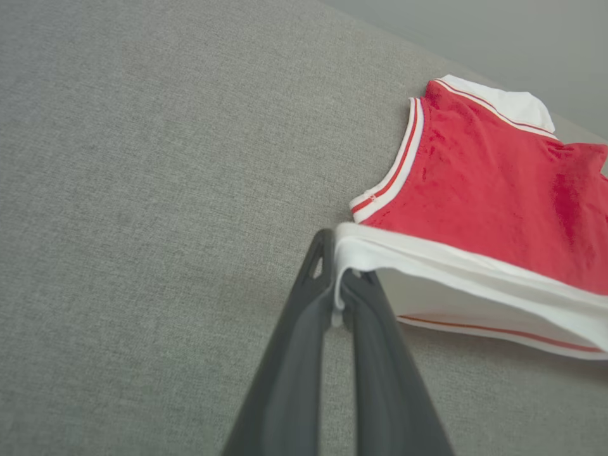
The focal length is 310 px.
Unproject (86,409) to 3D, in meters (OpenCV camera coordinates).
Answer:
(-0.101, 0.085, 0.148)

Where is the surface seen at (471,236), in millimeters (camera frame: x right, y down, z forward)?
(131, 7, 233)

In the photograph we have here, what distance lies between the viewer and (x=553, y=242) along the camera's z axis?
0.255 m

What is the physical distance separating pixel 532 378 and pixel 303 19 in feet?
1.244

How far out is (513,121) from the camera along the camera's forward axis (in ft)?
1.039

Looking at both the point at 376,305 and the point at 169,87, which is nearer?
the point at 376,305

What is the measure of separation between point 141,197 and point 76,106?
0.272 feet

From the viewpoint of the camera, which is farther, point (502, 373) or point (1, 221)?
point (502, 373)

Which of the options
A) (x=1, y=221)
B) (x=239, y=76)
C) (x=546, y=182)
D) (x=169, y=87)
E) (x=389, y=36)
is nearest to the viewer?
(x=1, y=221)

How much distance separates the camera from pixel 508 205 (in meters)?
0.257

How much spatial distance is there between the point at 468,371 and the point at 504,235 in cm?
11.4

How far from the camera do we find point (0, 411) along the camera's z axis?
0.455 ft

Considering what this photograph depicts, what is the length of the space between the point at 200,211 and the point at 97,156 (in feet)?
0.236

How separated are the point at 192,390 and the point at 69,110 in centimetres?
19.1

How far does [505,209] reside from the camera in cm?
25.5

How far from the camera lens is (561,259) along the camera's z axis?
250 mm

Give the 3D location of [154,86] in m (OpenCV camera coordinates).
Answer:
(-0.109, -0.104, 0.226)

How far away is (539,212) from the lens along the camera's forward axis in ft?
0.870

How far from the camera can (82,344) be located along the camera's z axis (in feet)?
0.513

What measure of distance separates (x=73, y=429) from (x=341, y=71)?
0.312 m

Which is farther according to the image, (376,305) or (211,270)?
(211,270)

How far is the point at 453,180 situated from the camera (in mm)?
252

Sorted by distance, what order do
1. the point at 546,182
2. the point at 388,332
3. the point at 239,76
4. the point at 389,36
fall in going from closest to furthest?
the point at 388,332
the point at 239,76
the point at 546,182
the point at 389,36
